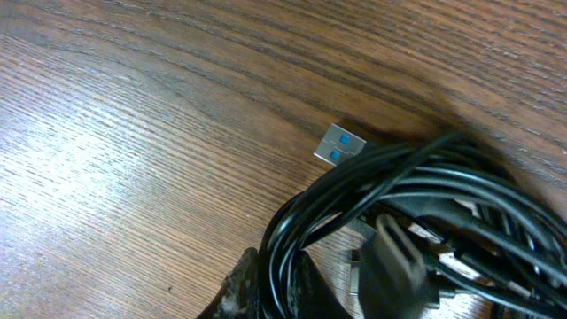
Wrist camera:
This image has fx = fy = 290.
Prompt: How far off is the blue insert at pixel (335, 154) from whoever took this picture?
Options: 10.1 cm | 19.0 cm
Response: 10.1 cm

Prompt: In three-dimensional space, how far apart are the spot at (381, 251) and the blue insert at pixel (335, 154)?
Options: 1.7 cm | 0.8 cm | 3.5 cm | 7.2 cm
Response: 3.5 cm

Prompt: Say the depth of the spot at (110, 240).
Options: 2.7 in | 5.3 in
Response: 5.3 in

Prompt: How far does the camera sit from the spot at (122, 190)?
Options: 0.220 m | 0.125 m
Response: 0.125 m

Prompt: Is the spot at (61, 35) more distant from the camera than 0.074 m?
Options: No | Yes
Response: Yes

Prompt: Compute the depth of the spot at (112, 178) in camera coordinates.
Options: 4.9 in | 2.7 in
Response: 4.9 in

